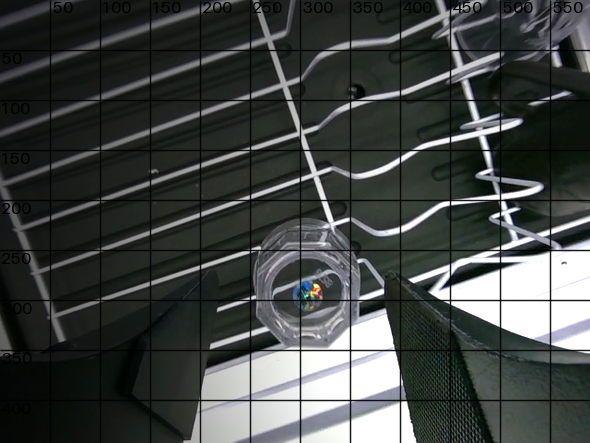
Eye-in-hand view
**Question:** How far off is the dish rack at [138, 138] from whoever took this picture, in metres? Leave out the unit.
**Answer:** 0.233

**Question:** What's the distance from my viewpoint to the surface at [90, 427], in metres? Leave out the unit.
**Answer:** 0.062

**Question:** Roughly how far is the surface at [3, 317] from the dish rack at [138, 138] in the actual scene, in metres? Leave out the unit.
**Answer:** 0.150

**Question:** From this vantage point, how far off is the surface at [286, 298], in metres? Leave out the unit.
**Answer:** 0.163

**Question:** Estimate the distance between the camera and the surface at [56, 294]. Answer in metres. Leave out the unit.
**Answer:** 0.236

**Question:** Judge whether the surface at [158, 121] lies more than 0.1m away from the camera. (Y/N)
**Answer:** Y

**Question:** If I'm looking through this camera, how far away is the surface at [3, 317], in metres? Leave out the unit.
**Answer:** 0.239

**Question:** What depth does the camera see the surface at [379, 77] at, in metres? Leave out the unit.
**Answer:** 0.257

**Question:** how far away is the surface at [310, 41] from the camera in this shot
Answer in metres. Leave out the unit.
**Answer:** 0.254

